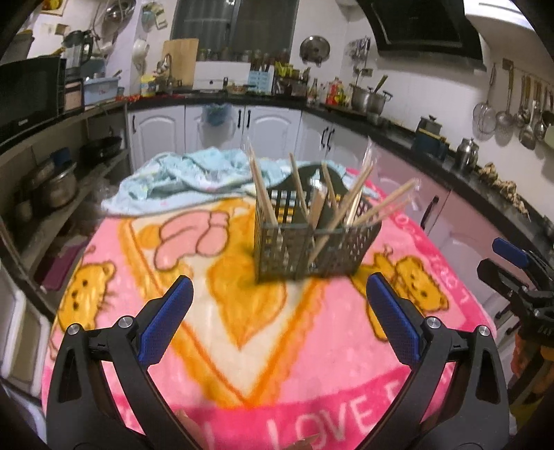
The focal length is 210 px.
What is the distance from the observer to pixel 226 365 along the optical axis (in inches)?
7.86

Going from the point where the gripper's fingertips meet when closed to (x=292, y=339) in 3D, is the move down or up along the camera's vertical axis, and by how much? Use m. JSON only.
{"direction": "down", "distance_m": 0.116}

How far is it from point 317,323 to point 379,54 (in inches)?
69.97

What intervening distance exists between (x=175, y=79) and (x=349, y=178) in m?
1.661

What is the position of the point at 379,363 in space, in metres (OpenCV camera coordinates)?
(0.136, 0.190, 0.211)

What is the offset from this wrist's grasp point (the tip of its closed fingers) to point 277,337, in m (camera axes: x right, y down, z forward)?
(0.002, 0.113, 0.109)

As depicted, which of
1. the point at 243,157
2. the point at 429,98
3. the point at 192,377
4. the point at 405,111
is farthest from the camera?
the point at 405,111

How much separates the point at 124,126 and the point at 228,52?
1127 mm

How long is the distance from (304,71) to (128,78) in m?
1.547

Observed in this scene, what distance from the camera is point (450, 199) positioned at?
1.505ft

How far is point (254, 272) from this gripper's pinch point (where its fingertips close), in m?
0.202

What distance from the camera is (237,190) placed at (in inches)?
19.88

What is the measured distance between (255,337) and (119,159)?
136.9 cm

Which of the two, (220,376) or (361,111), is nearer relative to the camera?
(220,376)

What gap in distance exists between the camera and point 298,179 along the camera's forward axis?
0.286 meters

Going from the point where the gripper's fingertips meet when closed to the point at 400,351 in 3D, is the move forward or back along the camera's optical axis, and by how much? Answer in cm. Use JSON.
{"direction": "back", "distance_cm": 6.7}

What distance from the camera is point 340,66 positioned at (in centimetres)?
164.2

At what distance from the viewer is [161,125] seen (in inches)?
46.84

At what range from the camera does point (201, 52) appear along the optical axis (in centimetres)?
137.9

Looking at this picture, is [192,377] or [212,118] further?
[212,118]

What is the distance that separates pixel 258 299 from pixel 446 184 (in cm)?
58.5

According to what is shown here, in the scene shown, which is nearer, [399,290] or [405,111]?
[399,290]

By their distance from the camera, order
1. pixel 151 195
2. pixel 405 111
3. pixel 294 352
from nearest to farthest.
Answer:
pixel 294 352, pixel 151 195, pixel 405 111

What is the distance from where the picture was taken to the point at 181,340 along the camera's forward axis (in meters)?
0.213

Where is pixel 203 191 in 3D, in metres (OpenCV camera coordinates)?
(-0.173, -0.069, 0.479)

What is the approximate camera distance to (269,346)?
228 millimetres

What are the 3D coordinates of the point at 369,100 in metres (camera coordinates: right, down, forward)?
(0.558, -0.724, 1.055)
